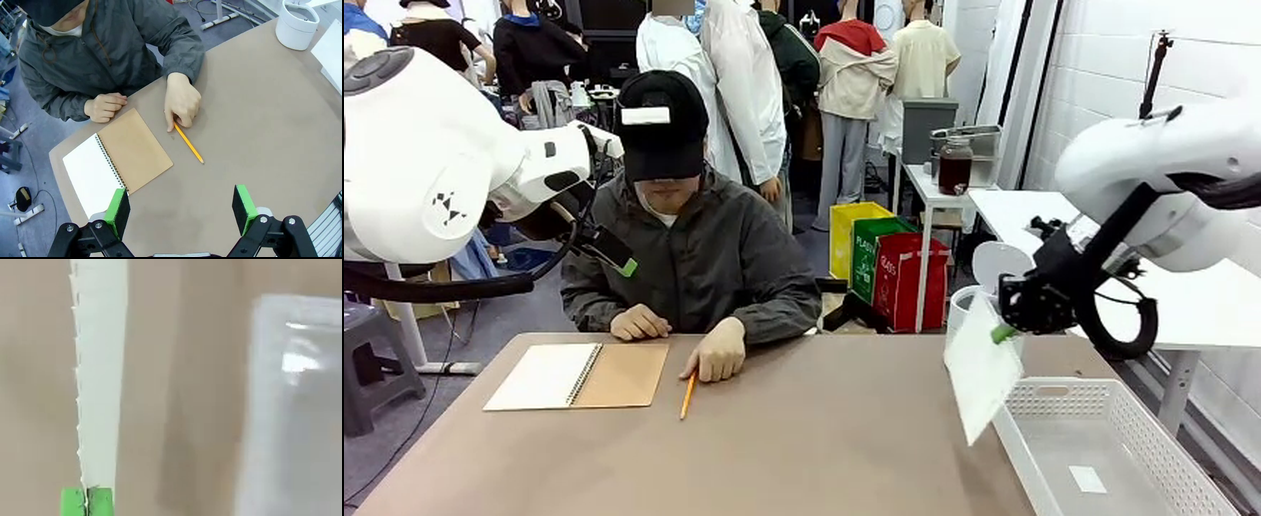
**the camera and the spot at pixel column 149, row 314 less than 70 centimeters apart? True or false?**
true

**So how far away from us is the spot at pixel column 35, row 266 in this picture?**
roughly 37.3 centimeters

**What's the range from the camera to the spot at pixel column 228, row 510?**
roughly 34.0 centimeters

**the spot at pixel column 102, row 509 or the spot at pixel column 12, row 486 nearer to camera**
the spot at pixel column 102, row 509

